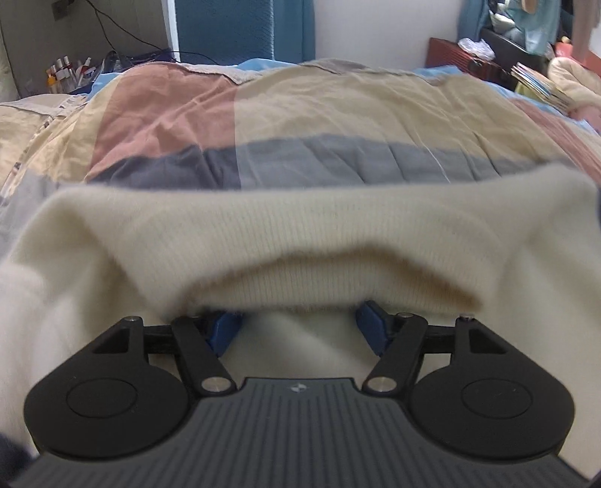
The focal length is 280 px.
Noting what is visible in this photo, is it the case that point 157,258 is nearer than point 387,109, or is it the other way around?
point 157,258

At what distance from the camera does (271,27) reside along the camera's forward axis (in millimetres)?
787

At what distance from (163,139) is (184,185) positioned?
6.7 centimetres

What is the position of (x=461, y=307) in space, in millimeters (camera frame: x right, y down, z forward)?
(80, 36, 121)

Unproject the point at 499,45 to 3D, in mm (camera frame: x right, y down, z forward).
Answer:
(1193, -1144, 1065)

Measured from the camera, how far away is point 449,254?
4.56 inches

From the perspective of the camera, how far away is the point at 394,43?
5.095 feet

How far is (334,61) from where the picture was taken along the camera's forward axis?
328 millimetres

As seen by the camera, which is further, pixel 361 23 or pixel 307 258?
pixel 361 23

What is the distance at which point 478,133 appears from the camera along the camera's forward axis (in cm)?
24.8

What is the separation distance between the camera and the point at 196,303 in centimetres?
10.0

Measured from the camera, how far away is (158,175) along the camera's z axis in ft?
0.661

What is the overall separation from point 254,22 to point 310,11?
0.861m

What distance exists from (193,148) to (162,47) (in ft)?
3.070

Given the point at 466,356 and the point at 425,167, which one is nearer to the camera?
the point at 466,356

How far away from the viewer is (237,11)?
2.377ft

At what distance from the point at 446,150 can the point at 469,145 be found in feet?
0.113

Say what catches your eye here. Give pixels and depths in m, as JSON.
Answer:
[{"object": "cream knit sweater", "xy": [301, 233], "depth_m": 0.104}, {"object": "patchwork quilt", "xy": [301, 113], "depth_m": 0.249}]
